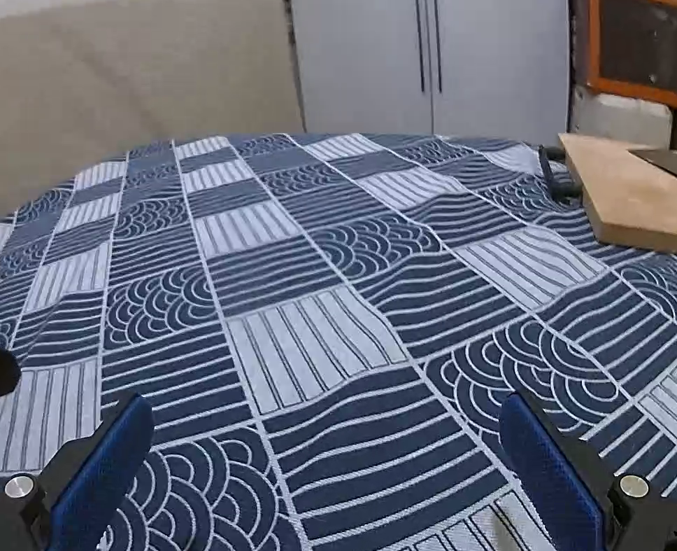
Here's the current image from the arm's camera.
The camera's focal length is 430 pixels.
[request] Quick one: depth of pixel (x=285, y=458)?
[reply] 15.4 cm
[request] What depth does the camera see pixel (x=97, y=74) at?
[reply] 51.6 cm
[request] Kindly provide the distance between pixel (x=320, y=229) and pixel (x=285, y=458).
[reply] 19.2 cm
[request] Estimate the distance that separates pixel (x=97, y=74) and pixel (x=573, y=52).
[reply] 139.8 cm
